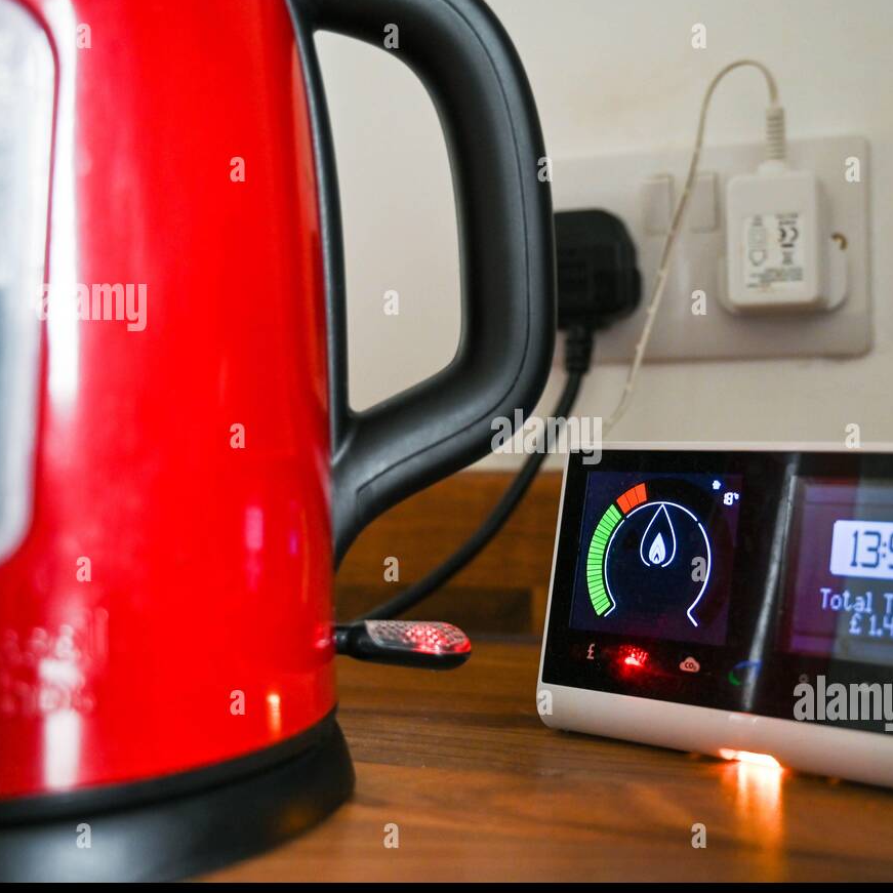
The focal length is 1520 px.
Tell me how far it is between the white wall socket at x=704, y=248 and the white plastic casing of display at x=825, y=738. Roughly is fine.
252 mm
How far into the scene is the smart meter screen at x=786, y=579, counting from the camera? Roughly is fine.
418 mm
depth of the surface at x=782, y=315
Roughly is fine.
581 mm
